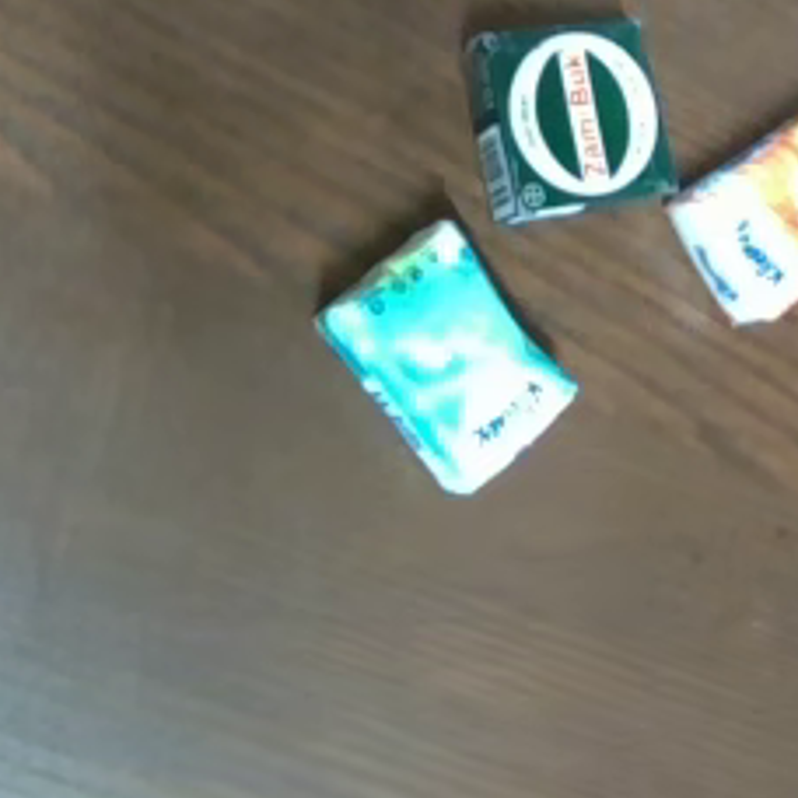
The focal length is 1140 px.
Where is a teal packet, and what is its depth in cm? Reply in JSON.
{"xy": [435, 348], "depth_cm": 36.0}
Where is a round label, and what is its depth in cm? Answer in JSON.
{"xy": [582, 99], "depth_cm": 39.2}
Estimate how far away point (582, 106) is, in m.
0.392
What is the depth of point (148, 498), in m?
0.359
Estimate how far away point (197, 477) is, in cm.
36.4
